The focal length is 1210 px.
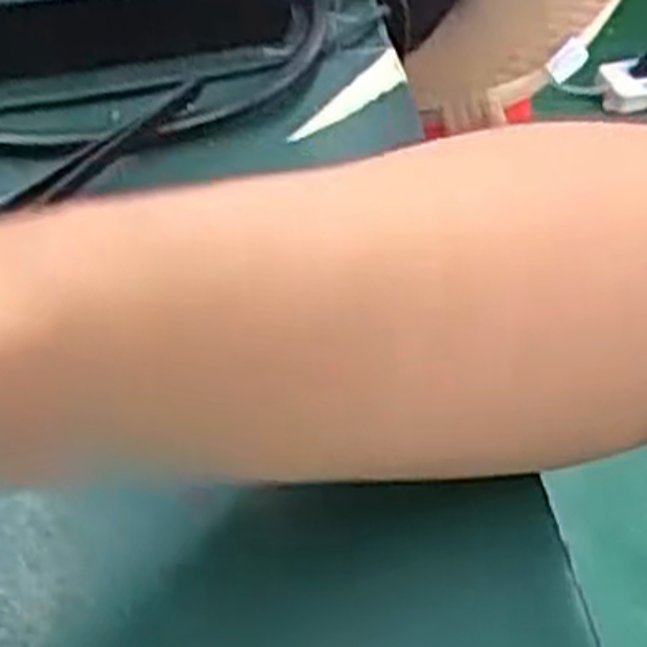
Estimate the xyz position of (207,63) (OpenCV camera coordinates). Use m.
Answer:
(-0.041, -0.091, 0.430)

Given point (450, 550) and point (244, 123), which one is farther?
point (244, 123)

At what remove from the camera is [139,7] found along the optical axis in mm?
417

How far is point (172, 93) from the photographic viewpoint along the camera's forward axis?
16.41 inches

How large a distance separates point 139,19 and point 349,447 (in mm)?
204

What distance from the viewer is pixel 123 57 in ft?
1.390

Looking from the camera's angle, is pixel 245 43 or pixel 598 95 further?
pixel 598 95

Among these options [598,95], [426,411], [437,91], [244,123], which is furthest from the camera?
[598,95]

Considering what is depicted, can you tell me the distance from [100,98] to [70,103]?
1.0 cm

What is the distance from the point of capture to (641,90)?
1645mm

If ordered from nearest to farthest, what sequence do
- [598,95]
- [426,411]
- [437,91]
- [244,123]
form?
[426,411]
[244,123]
[437,91]
[598,95]

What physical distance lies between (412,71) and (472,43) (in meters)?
0.050

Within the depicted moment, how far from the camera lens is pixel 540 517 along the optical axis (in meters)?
0.306

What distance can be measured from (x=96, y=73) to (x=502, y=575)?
0.228 meters

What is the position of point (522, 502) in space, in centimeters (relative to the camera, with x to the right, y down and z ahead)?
(5.0, 4.5, 30.7)

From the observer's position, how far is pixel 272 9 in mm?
438

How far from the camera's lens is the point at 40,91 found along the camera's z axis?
0.412 metres

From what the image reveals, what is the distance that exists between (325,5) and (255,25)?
3.9cm

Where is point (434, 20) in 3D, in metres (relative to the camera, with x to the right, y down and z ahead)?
(0.078, -0.213, 0.873)

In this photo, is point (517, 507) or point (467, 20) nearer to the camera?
point (517, 507)

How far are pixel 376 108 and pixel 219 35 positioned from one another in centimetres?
6.1

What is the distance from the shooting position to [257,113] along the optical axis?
0.419m

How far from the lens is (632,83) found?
162.8cm
